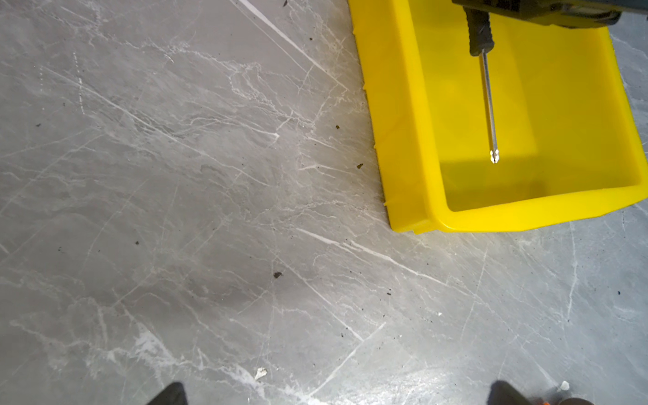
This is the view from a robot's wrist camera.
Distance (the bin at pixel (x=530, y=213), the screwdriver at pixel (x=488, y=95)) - 4.2 inches
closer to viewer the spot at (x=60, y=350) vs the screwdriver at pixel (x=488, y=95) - The spot at (x=60, y=350)
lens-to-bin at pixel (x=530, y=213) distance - 7.0 inches
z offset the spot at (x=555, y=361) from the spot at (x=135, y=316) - 1.9 inches
